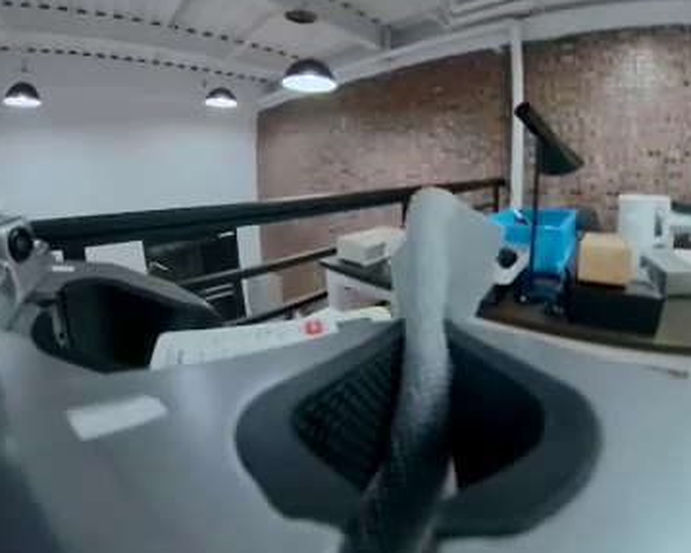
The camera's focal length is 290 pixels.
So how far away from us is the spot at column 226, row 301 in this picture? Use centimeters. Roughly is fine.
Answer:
632 centimeters
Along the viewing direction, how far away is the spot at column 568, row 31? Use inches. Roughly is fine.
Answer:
54 inches
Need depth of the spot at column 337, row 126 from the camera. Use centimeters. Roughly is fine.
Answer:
397 centimeters
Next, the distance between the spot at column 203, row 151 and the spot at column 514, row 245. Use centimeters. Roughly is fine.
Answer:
625 centimeters
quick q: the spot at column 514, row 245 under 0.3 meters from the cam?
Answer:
no
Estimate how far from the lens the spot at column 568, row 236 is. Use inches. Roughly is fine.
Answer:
32 inches
